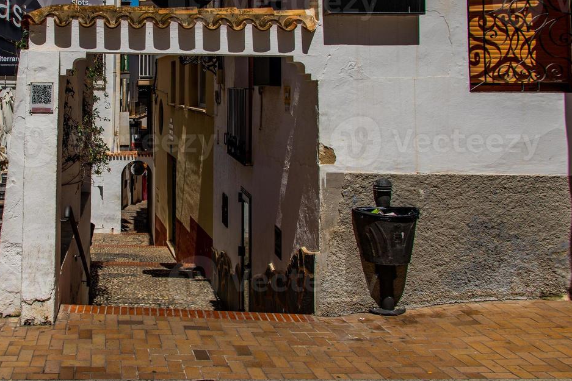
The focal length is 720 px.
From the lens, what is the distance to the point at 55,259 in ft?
23.3

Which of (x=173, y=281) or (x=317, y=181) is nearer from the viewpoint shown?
(x=317, y=181)

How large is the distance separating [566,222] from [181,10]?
15.1ft

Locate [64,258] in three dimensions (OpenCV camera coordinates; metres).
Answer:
(-2.69, 0.83, 8.56)

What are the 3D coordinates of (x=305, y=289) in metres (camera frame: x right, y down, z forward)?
(0.20, 1.07, 7.81)

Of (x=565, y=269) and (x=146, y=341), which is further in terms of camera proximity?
(x=565, y=269)

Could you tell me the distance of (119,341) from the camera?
6.30 m

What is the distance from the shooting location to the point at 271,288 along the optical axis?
9556 mm

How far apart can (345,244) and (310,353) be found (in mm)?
1591

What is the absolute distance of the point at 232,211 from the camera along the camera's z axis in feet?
42.6

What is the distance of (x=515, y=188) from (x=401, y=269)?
1.48 m

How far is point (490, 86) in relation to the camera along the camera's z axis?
25.6ft

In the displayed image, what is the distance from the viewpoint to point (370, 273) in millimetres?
7640

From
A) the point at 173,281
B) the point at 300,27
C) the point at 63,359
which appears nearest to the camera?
the point at 63,359

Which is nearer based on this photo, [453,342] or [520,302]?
[453,342]

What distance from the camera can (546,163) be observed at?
7.79 m

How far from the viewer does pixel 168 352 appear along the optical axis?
6089 mm

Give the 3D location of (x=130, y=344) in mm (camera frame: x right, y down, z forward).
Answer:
(-1361, 1348, 6235)

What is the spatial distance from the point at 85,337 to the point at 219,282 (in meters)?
7.39

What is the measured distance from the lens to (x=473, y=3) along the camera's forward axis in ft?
25.5

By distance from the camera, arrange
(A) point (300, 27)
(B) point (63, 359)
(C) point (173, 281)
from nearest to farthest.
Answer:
(B) point (63, 359)
(A) point (300, 27)
(C) point (173, 281)

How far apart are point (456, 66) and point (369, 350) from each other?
3.17 meters

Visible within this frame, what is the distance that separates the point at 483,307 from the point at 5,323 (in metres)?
4.81
